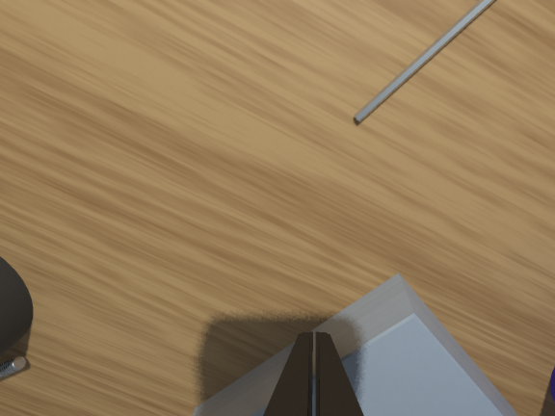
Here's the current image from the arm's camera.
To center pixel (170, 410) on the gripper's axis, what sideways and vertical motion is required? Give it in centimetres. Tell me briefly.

6.9cm to the left and 6.4cm down should do it.

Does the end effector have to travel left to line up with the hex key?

No.

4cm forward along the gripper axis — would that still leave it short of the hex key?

No.

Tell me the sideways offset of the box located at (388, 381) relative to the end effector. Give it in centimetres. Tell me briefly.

Should be 2.6cm to the right.

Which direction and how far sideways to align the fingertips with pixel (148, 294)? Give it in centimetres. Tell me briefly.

Just about 6.9cm to the left.

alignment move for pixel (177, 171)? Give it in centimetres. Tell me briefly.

Roughly 5.0cm to the left and 5.4cm up.

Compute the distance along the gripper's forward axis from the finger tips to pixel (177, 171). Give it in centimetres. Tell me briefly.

2.5cm along the approach axis.

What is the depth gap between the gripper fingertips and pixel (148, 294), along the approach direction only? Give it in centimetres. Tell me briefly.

Pixel (148, 294): 2.1cm.

